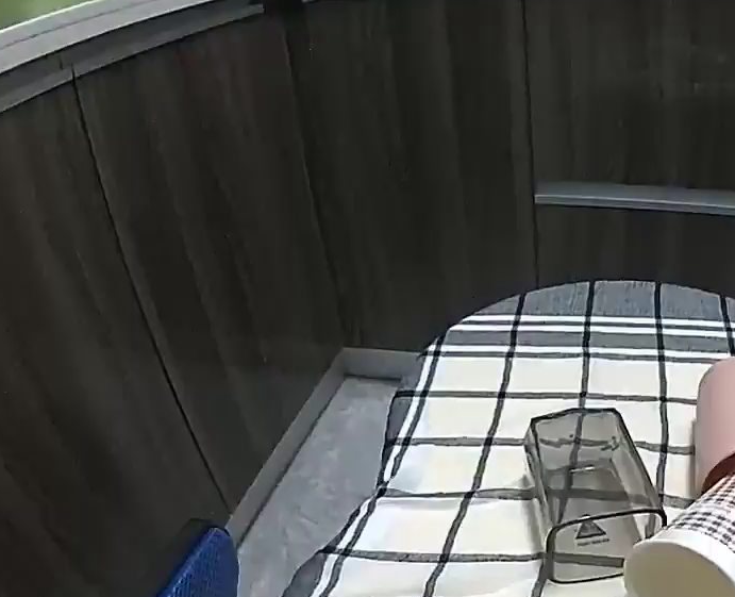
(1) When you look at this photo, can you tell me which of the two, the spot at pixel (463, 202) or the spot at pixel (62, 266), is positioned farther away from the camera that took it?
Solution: The spot at pixel (463, 202).
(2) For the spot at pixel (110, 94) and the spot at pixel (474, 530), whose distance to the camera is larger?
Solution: The spot at pixel (110, 94).
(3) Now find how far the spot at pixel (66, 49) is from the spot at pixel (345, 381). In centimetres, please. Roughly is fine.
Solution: 87 centimeters.
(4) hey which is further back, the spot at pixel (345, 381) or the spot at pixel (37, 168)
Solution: The spot at pixel (345, 381).
